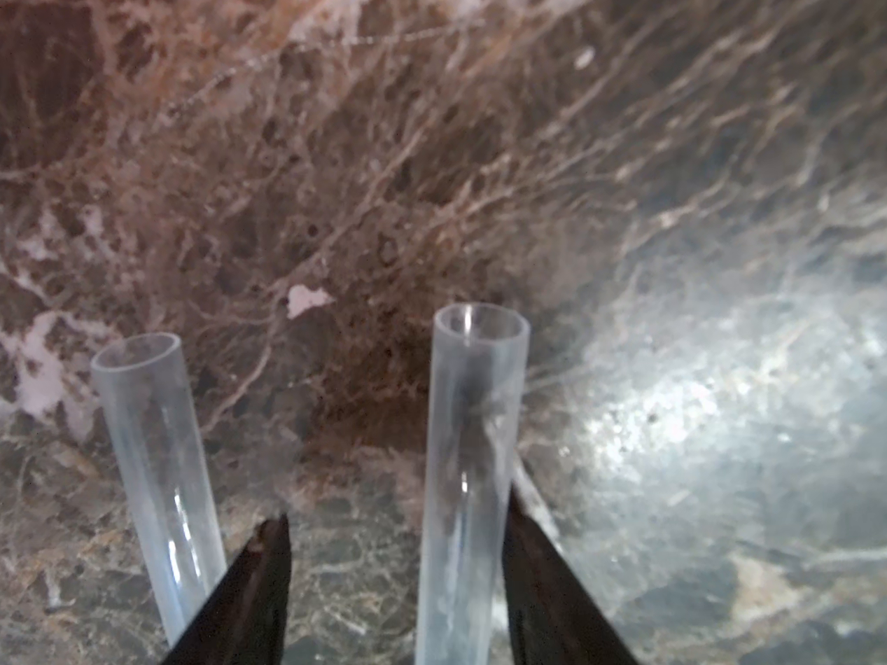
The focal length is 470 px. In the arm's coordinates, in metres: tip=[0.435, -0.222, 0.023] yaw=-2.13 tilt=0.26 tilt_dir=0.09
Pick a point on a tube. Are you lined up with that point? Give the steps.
Tube: pixel (478, 361)
Spot straight below the gripper: (394, 520)
Error right in the picture ≈ 0.016 m
Error up in the picture ≈ 0.036 m
Picture right, in the arm's axes = (cos(yaw), sin(yaw)) = (cos(-2.13), sin(-2.13)) = (-0.531, -0.848)
Picture up, in the arm's axes = (-sin(yaw), cos(yaw)) = (0.848, -0.531)
Move = error right × picture right + error up × picture up = 0.016 × (-0.531, -0.848) + 0.036 × (0.848, -0.531) = (0.022, -0.033) m
Goal = tip + move = (0.435, -0.222) + (0.022, -0.033) = (0.457, -0.255) m
Distance to move = √(0.022² + (-0.033)²) = 0.040 m
Lined up (within 0.02 m)? 0.040 ≥ 0.02, so no
